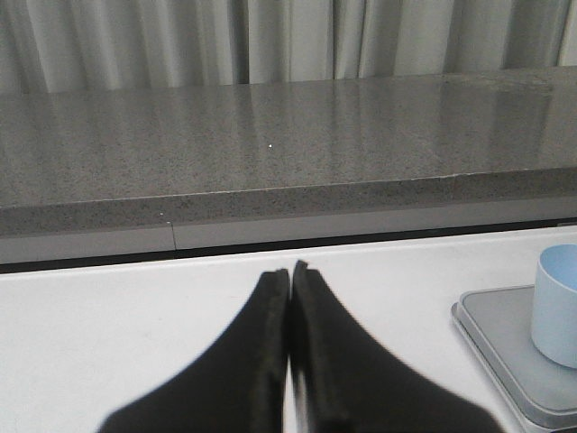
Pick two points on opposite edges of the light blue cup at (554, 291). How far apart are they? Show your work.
Actual size ≈ 9.3 cm
Endpoints: (554, 246), (554, 360)
Size in the image = 360 - 246 = 114 px
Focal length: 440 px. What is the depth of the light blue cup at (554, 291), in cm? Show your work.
Depth = focal length × actual size / size in the image = 440 × 9.3 / 114 = 35.9 cm
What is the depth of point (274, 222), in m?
0.580
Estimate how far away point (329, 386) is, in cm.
6.5
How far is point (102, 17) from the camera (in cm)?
102.1
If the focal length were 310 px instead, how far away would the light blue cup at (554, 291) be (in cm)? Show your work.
Depth = focal length × actual size / size in the image = 310 × 9.3 / 114 = 25.3 cm
